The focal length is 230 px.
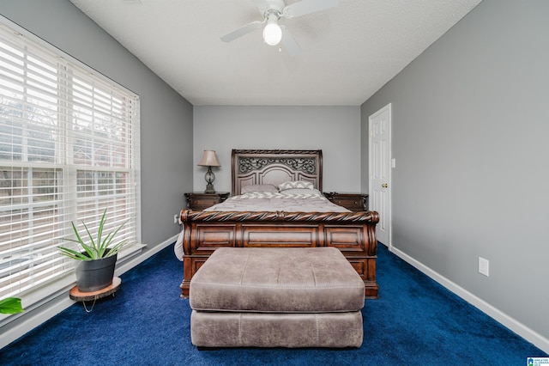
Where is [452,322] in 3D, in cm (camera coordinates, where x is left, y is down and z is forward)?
(-130, 102, 170)

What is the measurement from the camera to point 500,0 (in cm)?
171

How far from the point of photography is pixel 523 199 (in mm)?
1572

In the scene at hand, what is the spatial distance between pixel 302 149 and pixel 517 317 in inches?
134

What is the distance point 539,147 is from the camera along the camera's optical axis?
1484 millimetres

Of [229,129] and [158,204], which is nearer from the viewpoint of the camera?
[158,204]

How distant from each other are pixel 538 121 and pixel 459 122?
2.11ft

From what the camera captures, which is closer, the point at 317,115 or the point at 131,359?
the point at 131,359

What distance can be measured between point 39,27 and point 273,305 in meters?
2.49

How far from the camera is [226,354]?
1.38m

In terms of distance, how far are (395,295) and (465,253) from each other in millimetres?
713

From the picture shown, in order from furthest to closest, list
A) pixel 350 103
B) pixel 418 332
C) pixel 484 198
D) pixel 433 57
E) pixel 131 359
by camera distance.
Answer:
pixel 350 103, pixel 433 57, pixel 484 198, pixel 418 332, pixel 131 359

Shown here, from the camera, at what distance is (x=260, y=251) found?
180cm

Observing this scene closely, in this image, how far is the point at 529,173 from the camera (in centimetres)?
154

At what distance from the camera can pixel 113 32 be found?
2260mm

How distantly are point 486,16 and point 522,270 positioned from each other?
75.3 inches

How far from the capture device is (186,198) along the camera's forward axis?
13.5ft

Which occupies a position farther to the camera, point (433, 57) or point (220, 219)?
point (433, 57)

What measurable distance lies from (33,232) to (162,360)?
4.31 ft

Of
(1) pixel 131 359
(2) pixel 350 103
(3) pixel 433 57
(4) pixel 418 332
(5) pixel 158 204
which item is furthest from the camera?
(2) pixel 350 103

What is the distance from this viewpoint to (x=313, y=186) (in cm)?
417

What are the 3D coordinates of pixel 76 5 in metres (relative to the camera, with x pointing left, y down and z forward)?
(1.64, -1.47, 1.93)

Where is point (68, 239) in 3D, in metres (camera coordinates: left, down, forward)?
(1.59, 0.43, 1.79)
